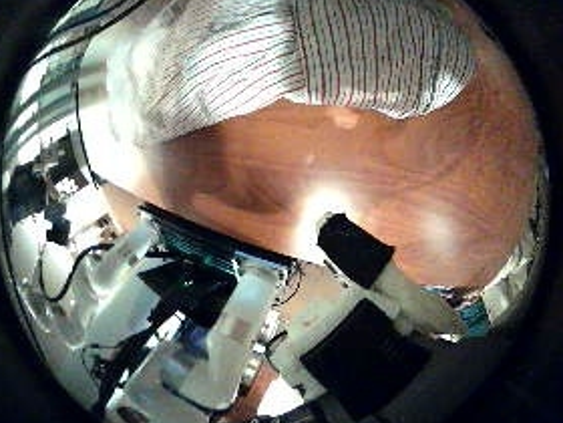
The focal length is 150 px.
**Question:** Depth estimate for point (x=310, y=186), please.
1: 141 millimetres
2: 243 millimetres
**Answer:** 1

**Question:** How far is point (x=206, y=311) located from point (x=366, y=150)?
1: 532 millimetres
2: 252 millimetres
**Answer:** 1

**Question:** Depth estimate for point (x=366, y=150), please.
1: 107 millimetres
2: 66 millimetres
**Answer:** 1

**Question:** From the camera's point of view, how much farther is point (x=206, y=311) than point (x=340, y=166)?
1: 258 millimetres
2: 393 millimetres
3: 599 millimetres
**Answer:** 1

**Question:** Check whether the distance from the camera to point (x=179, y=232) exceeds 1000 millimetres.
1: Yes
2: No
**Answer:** 2

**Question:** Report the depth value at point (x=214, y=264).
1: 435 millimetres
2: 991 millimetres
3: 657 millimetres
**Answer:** 1

